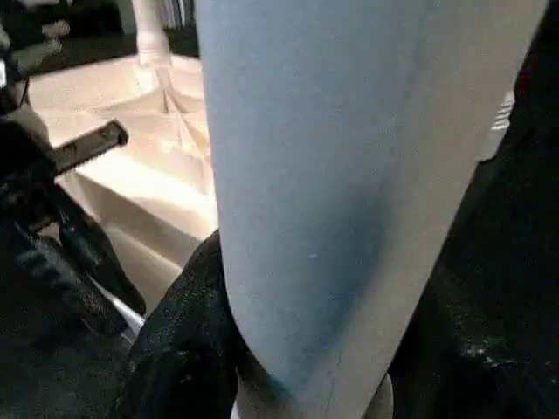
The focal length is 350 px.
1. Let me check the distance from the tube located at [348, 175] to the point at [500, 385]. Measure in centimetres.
4.6 cm
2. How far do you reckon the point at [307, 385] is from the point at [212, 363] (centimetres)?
2.1 cm
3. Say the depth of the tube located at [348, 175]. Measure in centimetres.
4.6 cm
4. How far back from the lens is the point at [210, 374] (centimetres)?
6.4 cm
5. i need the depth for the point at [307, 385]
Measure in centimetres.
7.1 cm
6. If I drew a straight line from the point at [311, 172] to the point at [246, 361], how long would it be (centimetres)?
5.0 cm
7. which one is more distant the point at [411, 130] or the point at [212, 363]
The point at [212, 363]
